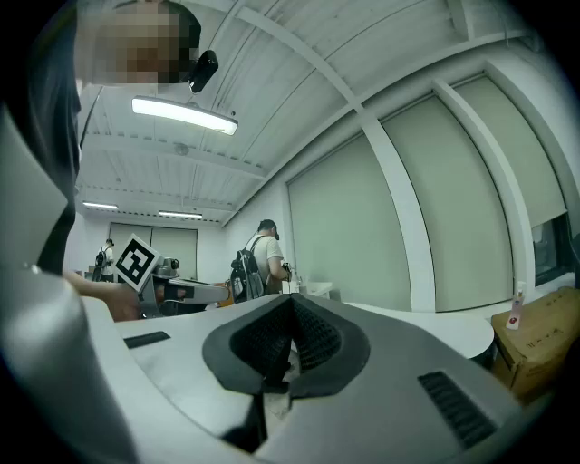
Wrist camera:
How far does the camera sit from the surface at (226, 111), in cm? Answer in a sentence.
From the viewpoint of this photo, the surface at (226, 111) is 129.8 cm away.
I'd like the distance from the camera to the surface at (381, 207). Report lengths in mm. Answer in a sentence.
Measured from the camera, the surface at (381, 207) is 1270 mm away.
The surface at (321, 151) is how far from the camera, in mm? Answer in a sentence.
The estimated depth of the surface at (321, 151) from the camera is 1794 mm.
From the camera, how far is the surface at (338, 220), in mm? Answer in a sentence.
In this image, the depth of the surface at (338, 220) is roughly 1677 mm.
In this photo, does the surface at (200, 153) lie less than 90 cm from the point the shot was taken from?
no
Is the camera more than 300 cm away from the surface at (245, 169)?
no
